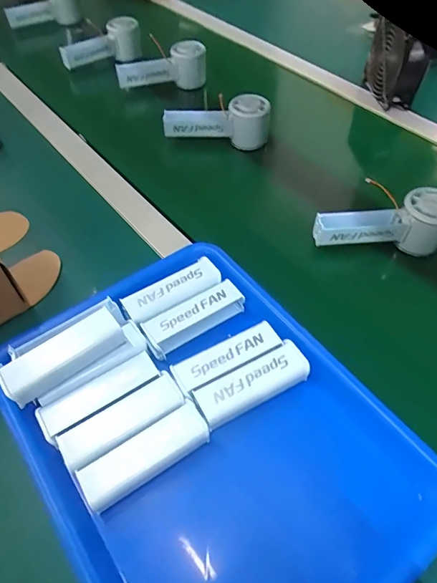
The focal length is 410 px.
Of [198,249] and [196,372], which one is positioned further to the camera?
[198,249]

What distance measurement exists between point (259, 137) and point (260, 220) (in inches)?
10.93

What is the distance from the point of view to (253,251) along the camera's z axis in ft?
2.889

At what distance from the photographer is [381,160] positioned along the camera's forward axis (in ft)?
2.608

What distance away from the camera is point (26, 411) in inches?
13.22

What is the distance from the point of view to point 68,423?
0.328 meters

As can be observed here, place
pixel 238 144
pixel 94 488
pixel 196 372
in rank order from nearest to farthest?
pixel 94 488, pixel 196 372, pixel 238 144

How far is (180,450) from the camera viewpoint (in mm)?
319

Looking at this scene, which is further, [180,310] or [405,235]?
[405,235]

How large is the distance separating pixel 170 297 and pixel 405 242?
0.276 meters

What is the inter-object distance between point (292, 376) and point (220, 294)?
106mm

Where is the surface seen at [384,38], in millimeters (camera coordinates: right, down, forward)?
(254, -388, 622)

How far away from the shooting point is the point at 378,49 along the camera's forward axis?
0.643 m

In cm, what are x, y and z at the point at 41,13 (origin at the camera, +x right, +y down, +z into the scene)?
(-38.5, -60.6, 88.6)

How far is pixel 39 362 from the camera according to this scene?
1.104 feet

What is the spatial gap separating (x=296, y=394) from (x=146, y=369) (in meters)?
0.132

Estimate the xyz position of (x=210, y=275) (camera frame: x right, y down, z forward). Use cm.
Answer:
(-0.8, -1.7, 41.8)

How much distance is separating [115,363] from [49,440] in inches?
3.10

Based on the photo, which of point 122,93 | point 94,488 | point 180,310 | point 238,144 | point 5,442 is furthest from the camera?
point 122,93

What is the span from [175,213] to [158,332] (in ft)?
1.236

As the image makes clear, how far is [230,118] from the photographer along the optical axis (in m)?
0.571

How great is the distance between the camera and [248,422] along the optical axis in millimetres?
345

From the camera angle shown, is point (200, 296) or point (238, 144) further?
point (238, 144)
